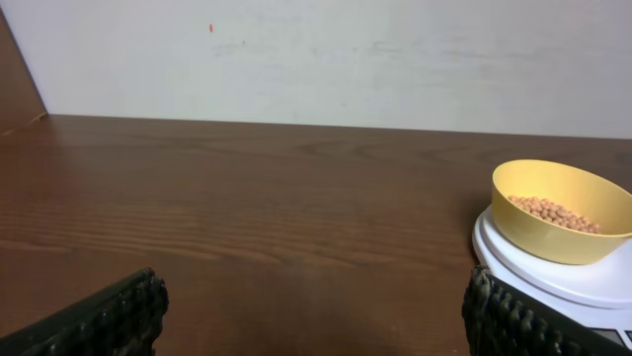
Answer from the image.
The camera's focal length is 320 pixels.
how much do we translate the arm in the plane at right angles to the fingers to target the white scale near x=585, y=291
Adjust 216 mm right and 122 mm down.
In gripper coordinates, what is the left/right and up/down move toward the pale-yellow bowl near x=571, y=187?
It's 262 mm right and 80 mm down in the gripper's frame.
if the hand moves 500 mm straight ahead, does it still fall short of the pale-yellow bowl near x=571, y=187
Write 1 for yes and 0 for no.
0
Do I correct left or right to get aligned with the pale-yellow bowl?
Right, as far as I can tell.
